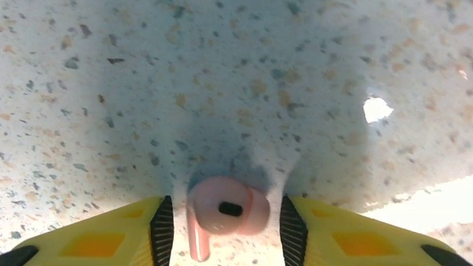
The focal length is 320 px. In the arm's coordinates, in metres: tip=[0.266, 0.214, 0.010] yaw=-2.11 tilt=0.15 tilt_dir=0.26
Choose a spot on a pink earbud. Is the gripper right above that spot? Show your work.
Pink earbud: pixel (223, 210)
Where the gripper would land: (226, 213)
Offset right in the picture ≈ -0.001 m
Offset up in the picture ≈ 0.007 m
Picture right, in the arm's axes = (cos(yaw), sin(yaw)) = (cos(-2.11), sin(-2.11)) = (-0.513, -0.858)
Picture up, in the arm's axes = (-sin(yaw), cos(yaw)) = (0.858, -0.513)
Move = offset right × picture right + offset up × picture up = -0.001 × (-0.513, -0.858) + 0.007 × (0.858, -0.513) = (0.007, -0.003) m
Goal = tip + move = (0.266, 0.214) + (0.007, -0.003) = (0.273, 0.211) m
Length of the move = √(0.007² + (-0.003)²) = 0.008 m
Lined up (within 0.02 m)? 0.008 < 0.02, so yes
